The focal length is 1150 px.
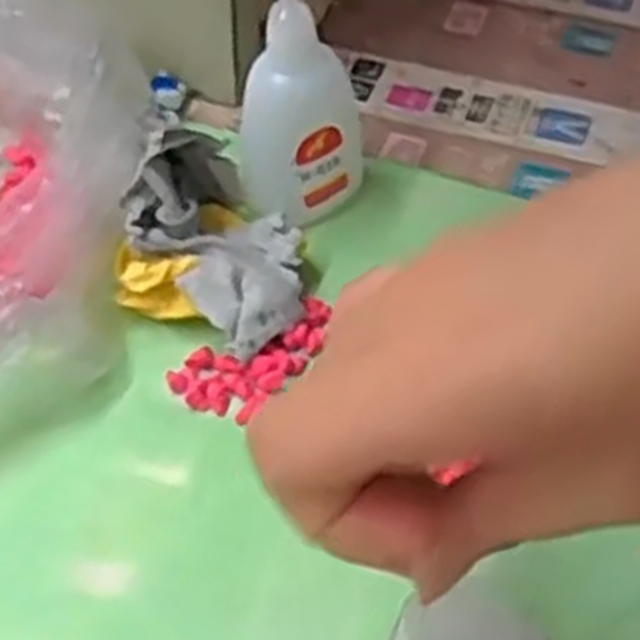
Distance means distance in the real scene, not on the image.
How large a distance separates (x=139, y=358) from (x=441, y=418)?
196 millimetres

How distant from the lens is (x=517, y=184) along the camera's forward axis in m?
0.44

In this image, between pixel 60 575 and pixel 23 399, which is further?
pixel 23 399

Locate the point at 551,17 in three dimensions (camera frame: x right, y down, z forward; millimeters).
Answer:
(100, -131, 514)

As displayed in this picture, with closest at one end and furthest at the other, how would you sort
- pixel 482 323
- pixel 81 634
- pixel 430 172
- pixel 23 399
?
pixel 482 323 → pixel 81 634 → pixel 23 399 → pixel 430 172

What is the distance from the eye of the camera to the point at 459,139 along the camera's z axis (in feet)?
1.52

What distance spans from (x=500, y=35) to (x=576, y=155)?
81mm

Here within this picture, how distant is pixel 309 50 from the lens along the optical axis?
0.39 meters

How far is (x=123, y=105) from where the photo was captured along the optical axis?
44.0cm

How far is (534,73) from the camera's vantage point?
19.21 inches

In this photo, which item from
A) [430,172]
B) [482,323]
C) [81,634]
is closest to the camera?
[482,323]

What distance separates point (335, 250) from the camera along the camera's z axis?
0.42 metres

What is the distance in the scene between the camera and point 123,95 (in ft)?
1.45

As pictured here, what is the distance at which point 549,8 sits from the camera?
0.52 metres

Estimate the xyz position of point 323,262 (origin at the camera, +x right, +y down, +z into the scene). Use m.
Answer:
(0.001, -0.020, 0.414)

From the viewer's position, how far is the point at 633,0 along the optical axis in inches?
20.48

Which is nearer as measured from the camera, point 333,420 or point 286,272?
point 333,420

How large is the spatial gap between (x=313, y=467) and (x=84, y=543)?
0.477ft

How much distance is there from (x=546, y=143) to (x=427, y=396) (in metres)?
0.28

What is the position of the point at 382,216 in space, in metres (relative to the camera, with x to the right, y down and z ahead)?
(0.023, -0.038, 0.430)

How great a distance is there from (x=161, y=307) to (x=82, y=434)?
0.174ft

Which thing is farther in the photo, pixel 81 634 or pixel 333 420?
pixel 81 634

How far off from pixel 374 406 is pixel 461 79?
11.95 inches
